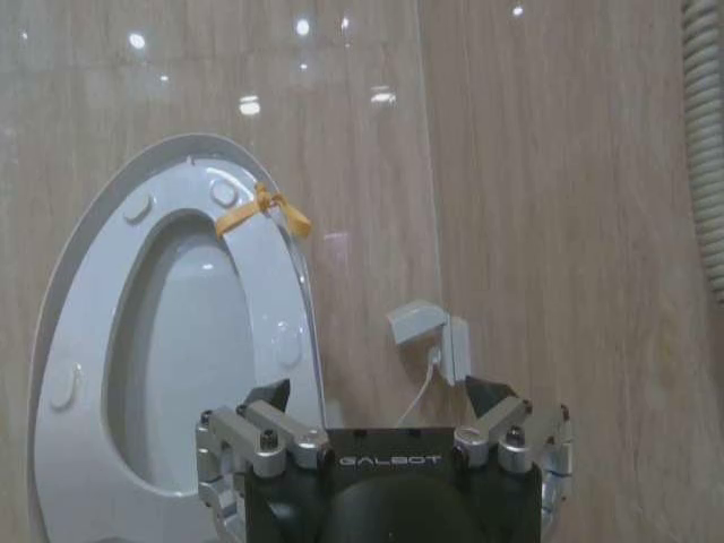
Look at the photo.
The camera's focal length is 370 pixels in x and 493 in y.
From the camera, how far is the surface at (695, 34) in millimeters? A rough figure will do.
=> Roughly 293 mm.
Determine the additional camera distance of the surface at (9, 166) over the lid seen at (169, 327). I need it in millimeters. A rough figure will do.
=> Roughly 238 mm.
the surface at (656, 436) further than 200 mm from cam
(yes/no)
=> Yes.
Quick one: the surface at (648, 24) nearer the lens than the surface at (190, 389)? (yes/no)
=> Yes.
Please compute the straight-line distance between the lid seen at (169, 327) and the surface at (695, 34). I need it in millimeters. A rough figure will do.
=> Roughly 655 mm.
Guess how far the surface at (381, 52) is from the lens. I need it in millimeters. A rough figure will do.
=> Roughly 890 mm.
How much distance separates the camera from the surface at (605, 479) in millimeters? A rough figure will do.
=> Roughly 435 mm.
